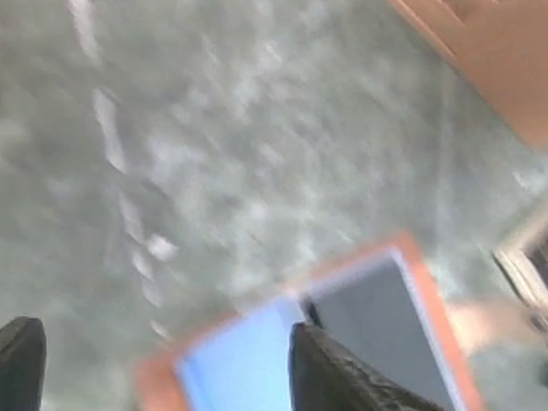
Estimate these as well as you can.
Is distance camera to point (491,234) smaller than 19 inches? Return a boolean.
True
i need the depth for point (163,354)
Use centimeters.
25.7 centimeters
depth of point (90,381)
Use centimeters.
24.1 centimeters
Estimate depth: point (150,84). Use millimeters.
281 millimeters
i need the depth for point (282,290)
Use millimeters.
290 millimeters
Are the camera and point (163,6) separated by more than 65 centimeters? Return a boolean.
False
